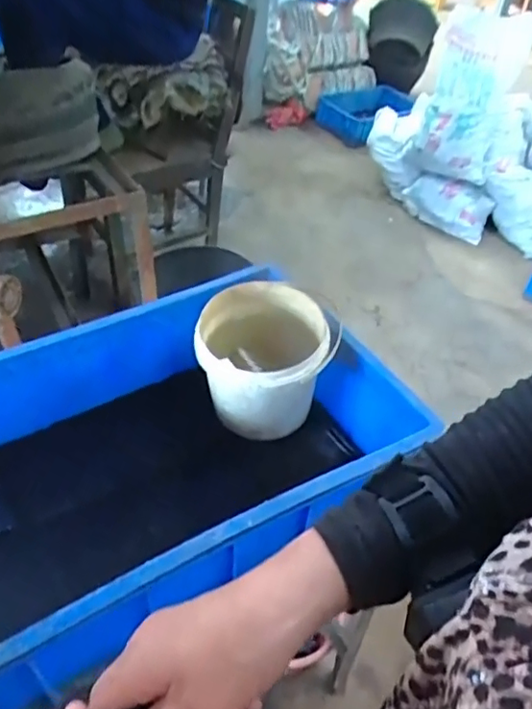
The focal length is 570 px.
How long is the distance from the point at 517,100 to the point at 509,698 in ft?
9.15

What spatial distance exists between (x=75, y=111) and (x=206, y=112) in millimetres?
528

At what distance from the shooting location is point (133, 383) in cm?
75.9

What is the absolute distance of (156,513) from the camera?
64.4 cm

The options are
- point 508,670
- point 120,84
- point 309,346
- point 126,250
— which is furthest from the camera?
point 126,250

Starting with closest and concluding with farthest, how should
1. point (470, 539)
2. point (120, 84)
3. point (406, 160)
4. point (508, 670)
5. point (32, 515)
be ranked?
point (508, 670) → point (470, 539) → point (32, 515) → point (120, 84) → point (406, 160)

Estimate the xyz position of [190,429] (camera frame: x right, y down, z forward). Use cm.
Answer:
(-9.3, 9.3, 70.0)

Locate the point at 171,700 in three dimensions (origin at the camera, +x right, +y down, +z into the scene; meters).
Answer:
(-0.045, 0.164, 0.268)

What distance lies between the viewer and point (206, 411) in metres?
0.73

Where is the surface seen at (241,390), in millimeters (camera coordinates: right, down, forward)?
(-28, 42, 658)

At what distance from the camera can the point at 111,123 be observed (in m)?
1.66

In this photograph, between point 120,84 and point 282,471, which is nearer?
point 282,471

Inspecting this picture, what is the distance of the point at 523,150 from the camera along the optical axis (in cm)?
250.2

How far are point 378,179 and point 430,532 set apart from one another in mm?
2479

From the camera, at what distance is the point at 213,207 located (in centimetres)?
184.9

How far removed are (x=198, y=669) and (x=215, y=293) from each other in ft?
1.73

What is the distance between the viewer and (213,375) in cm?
66.1

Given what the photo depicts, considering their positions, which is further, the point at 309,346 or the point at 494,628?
the point at 309,346

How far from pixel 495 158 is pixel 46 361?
7.602 feet

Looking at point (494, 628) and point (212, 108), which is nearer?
point (494, 628)

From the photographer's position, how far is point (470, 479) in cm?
30.0

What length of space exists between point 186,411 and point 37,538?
8.68 inches

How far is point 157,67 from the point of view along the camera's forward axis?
1.48 metres
